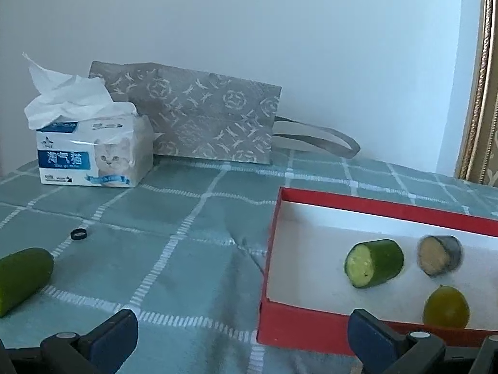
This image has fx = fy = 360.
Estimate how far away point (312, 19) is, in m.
0.68
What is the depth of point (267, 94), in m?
0.48
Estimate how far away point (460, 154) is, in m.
0.67
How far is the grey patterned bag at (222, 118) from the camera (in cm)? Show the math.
Physical span: about 12.0 cm
Edges: (215, 159), (230, 77)
Span in the image = sqrt((230 - 215)^2 + (159 - 77)^2) = 83 px
Depth = focal length * physical span / span in the image = 360 * 12.0 / 83 = 52.0 cm
